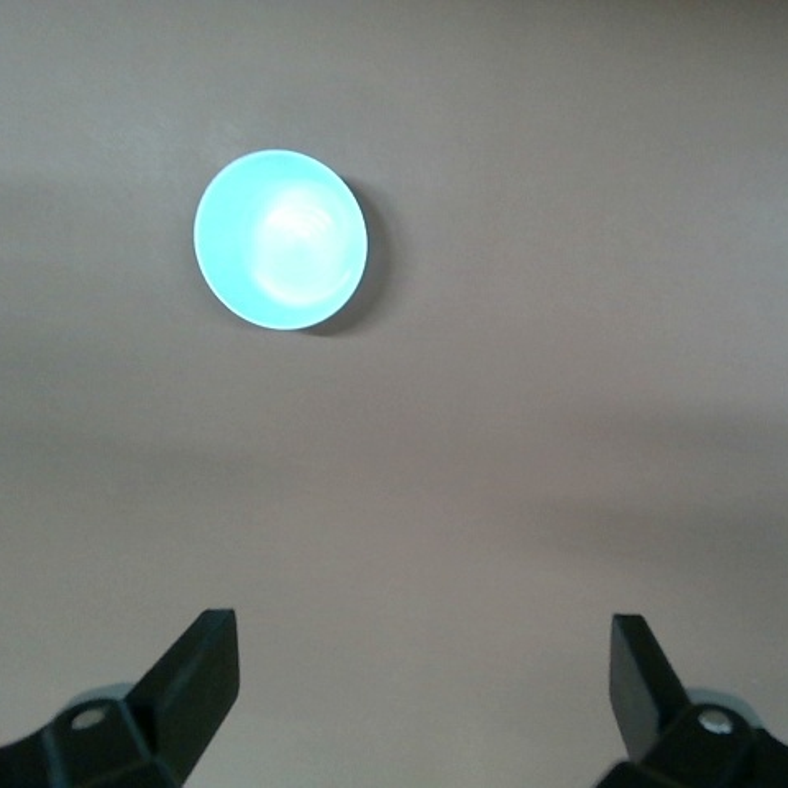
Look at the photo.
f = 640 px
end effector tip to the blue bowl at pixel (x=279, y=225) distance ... 38 centimetres
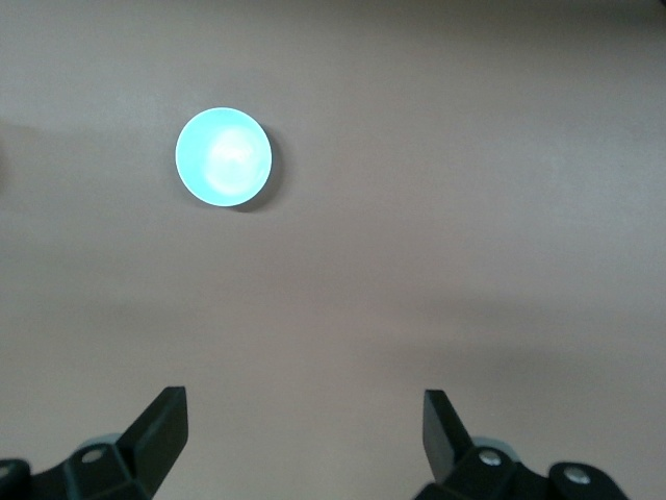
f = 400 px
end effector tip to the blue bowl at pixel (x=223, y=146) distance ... 44 centimetres
